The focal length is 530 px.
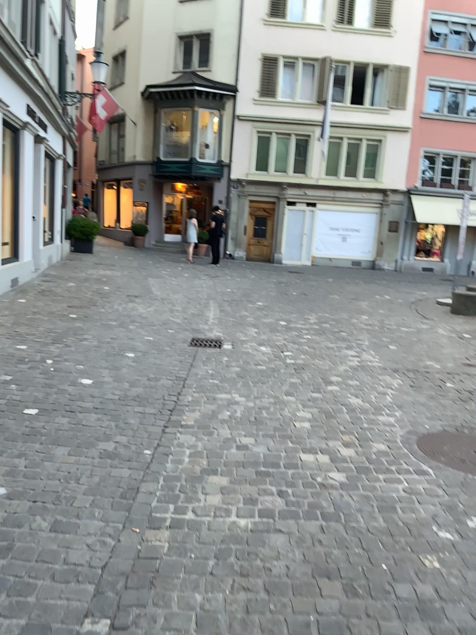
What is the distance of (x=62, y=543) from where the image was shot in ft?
7.09

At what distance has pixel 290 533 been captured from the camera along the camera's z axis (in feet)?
7.71

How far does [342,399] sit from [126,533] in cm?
237

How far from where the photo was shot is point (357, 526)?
244 cm

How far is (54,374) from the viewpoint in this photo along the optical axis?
428 cm

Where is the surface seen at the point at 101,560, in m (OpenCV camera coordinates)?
(-0.53, 0.98, 2.08)

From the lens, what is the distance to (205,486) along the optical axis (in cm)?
273

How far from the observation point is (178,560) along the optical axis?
2.11 m

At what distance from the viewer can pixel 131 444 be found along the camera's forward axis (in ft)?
10.3

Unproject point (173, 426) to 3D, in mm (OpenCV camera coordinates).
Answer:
(-417, 762, 3479)

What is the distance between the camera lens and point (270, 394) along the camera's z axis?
14.0ft

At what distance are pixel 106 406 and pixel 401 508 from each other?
6.78ft

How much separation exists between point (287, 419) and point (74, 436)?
4.76 ft

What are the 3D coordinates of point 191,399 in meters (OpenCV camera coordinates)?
(-0.35, 0.68, 4.05)

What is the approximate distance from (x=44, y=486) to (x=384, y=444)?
2056 mm

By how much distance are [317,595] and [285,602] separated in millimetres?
132

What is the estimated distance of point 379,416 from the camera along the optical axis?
3.88 m
